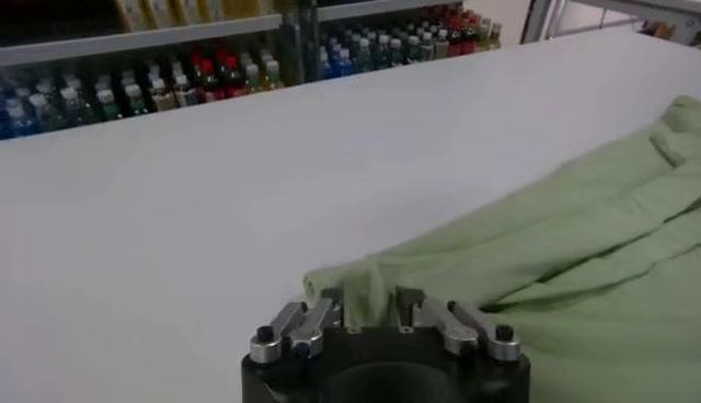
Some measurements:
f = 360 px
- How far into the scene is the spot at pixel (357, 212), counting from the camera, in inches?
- Maybe 13.5 in.
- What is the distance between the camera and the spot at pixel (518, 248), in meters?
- Estimated at 0.296 m.
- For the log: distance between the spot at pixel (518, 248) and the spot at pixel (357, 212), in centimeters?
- Roughly 14.2 cm in a straight line.
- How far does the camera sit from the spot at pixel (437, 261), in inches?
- Around 11.3 in.
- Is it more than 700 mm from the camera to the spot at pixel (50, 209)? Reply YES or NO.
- NO
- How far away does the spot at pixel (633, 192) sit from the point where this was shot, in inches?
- I'd estimate 14.5 in.
